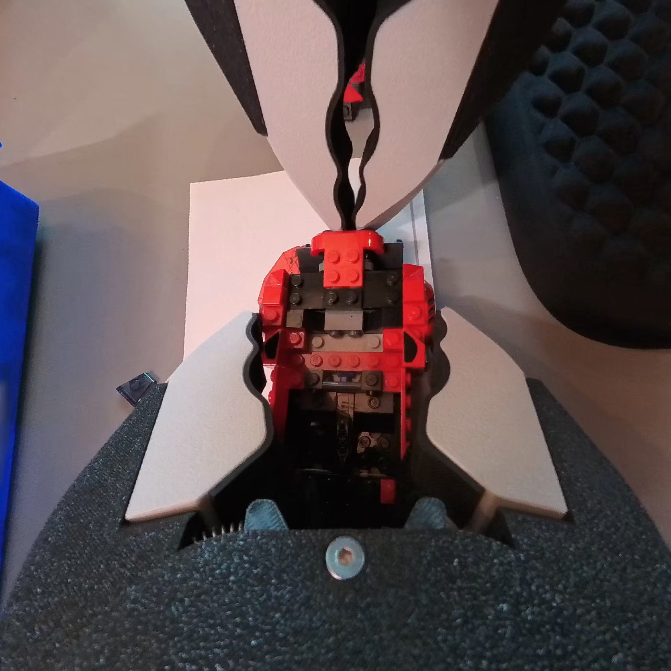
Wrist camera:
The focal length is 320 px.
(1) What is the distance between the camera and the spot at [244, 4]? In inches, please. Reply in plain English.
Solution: The spot at [244, 4] is at a depth of 3.2 inches.
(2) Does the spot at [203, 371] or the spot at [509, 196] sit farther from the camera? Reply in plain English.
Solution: As for the spot at [203, 371] and the spot at [509, 196], the farther away is the spot at [509, 196].
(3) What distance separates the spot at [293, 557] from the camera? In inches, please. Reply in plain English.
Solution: From the lens, the spot at [293, 557] is about 2.0 inches away.
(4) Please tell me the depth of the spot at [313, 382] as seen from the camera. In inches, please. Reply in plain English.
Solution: The z-distance from the camera to the spot at [313, 382] is 5.2 inches.
